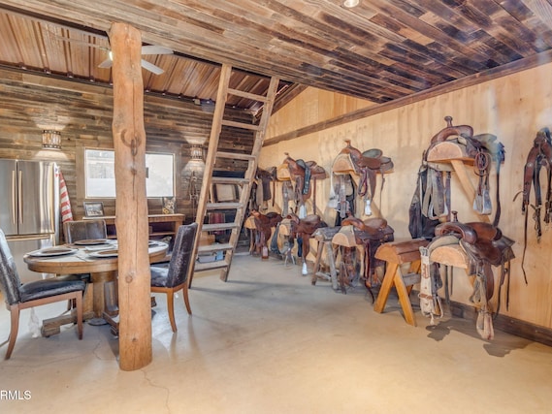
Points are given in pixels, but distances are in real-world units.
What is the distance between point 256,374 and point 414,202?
2510 millimetres

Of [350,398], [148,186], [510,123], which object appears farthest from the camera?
[148,186]

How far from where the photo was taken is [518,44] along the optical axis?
2433mm

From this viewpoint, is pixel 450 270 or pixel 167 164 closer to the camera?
pixel 450 270

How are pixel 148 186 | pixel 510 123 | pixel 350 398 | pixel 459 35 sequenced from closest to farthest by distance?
pixel 350 398
pixel 459 35
pixel 510 123
pixel 148 186

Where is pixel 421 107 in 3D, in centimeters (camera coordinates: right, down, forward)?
(171, -118, 358)

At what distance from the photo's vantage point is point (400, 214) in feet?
12.6

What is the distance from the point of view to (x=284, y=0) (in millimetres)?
1847

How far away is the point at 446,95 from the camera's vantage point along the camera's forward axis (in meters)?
3.31

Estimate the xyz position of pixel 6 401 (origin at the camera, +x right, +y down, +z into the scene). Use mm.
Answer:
(-1661, 1201, 1825)

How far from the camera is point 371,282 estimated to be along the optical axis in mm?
3492

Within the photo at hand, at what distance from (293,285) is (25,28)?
16.3 ft

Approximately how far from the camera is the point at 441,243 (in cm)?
259

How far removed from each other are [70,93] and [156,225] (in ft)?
8.94

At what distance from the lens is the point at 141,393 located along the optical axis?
1.92 metres

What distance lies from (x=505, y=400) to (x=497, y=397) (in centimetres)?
4

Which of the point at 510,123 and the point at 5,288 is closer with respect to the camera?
the point at 5,288

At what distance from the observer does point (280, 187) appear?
19.9ft

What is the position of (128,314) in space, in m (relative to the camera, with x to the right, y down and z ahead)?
(-1.07, 0.78, 2.16)

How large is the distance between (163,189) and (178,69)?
91.0 inches

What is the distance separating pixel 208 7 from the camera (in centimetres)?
191

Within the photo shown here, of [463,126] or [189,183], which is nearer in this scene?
[463,126]

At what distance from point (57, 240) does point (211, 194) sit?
2801 millimetres
